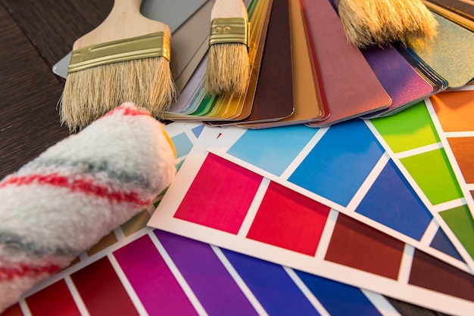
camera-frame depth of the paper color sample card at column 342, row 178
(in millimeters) 309
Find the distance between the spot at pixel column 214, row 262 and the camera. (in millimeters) 288
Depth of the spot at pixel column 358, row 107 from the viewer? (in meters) 0.330
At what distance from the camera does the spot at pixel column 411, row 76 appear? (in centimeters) 34.4
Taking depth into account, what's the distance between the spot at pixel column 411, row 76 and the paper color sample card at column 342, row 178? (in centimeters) 8.8
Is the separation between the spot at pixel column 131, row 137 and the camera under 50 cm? yes
